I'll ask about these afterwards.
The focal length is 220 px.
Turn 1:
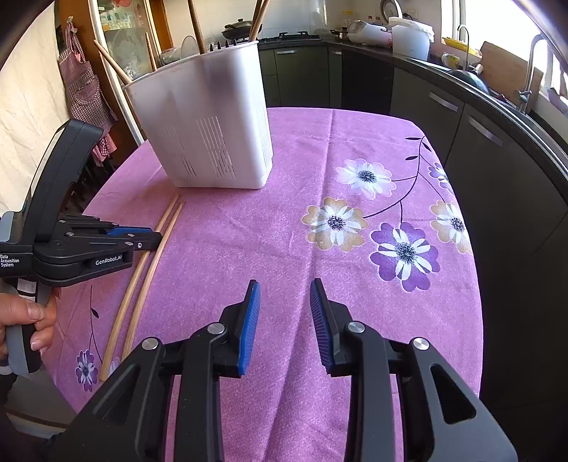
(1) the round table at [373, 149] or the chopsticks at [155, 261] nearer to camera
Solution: the chopsticks
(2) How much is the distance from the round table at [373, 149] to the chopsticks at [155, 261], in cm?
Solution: 30.8 centimetres
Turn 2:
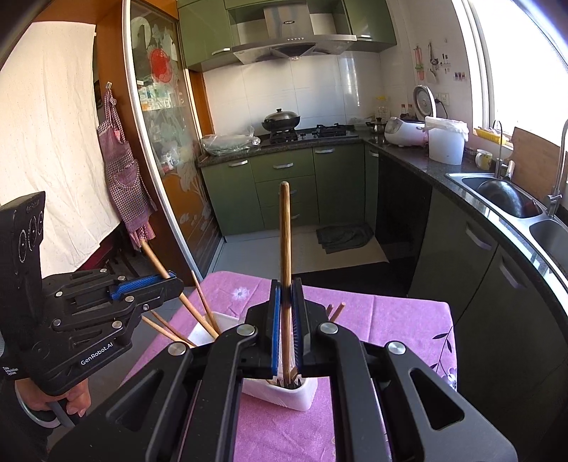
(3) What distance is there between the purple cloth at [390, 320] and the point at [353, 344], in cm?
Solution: 35.9 centimetres
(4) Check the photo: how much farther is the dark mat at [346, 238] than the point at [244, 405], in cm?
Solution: 148.2 centimetres
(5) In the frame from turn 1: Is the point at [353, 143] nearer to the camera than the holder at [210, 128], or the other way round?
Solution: the holder at [210, 128]
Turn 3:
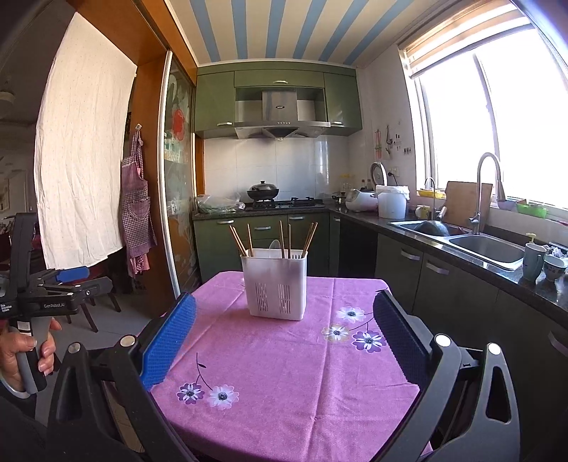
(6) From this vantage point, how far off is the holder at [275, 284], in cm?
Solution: 46.9 centimetres
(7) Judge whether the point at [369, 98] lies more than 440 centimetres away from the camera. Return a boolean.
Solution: false
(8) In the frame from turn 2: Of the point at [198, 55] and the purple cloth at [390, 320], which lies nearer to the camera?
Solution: the purple cloth at [390, 320]
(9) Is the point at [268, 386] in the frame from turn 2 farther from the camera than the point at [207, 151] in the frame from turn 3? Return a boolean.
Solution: false
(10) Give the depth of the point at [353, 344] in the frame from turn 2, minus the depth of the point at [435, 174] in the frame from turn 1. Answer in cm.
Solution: -16.7 centimetres
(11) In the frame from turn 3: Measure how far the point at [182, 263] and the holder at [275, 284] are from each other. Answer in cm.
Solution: 141.8 centimetres
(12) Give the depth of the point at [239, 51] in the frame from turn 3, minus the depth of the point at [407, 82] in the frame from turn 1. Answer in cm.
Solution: 97.0 centimetres
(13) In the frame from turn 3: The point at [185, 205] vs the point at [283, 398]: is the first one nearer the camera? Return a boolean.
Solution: false
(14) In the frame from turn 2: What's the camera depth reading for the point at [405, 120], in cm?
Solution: 103.5 centimetres
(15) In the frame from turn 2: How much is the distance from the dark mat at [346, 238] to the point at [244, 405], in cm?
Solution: 161.4 centimetres
